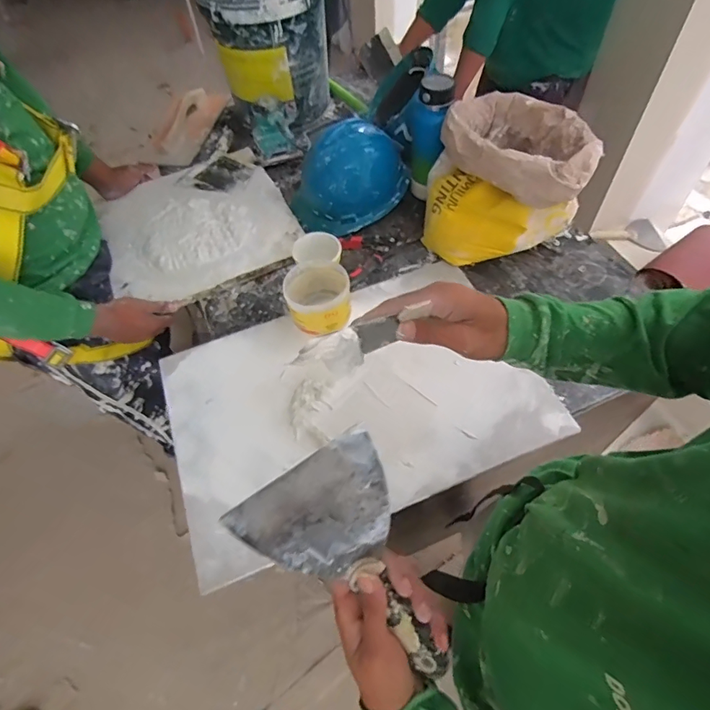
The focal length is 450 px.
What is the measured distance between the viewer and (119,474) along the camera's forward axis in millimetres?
1467

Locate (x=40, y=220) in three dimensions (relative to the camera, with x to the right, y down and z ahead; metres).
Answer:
(-0.513, -0.219, 0.738)

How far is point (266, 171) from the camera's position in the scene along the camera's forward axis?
1.114m

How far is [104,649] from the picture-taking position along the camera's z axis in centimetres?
125.6

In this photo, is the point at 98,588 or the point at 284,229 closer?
the point at 284,229

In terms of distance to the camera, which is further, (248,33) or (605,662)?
(248,33)

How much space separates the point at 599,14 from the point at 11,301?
1.556 m

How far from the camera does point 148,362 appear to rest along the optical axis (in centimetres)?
105.6

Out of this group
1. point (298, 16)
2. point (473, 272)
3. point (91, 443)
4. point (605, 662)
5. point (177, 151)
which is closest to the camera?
point (605, 662)

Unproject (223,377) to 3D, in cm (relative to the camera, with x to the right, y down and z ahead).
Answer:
(-23.6, 3.9, 81.1)

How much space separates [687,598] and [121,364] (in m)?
1.024

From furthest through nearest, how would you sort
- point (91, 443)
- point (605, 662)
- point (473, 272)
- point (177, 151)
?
point (91, 443) > point (177, 151) > point (473, 272) > point (605, 662)

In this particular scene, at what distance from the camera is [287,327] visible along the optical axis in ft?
2.809

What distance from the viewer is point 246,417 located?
75.8 cm

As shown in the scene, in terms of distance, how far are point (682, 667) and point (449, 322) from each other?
0.249 meters

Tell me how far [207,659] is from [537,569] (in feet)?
4.025

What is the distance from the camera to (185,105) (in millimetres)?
1244

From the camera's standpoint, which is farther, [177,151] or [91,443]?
[91,443]

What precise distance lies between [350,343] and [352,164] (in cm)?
69.5

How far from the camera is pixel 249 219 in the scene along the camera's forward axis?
997 mm

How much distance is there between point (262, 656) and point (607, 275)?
1284 millimetres

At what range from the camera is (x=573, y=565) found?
1.046ft

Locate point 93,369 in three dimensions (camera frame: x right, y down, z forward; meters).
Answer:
(-0.540, 0.029, 0.935)
